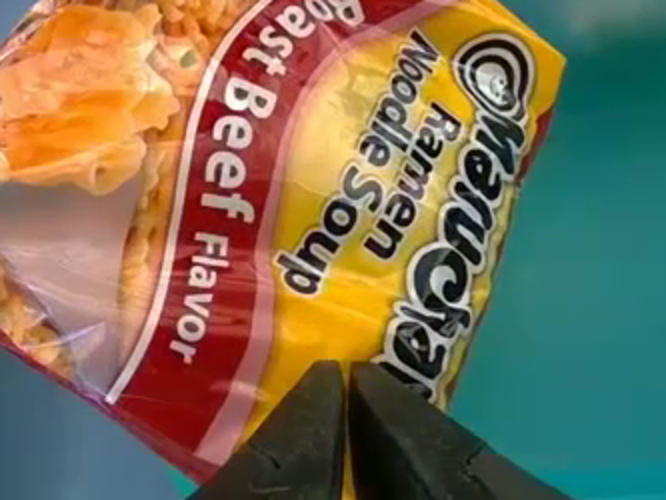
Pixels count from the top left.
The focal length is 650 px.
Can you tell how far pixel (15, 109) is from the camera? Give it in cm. 10.7 cm
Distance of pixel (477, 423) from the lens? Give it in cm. 18.1 cm
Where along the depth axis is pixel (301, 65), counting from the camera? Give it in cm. 11.7 cm
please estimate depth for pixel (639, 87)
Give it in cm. 21.1 cm
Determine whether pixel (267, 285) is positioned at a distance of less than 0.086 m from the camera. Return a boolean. False
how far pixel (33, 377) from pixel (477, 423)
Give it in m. 0.133 m
